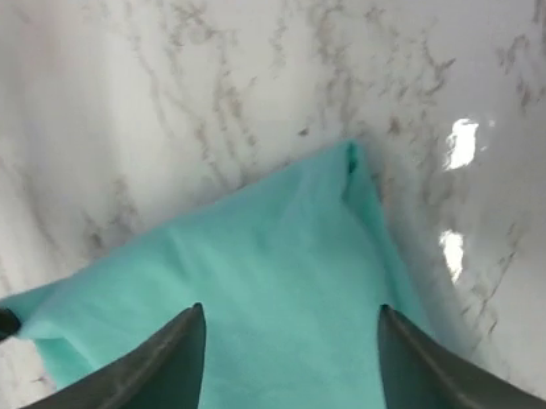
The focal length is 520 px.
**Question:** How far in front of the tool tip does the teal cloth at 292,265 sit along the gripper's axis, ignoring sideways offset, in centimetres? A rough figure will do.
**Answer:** Approx. 3 cm.

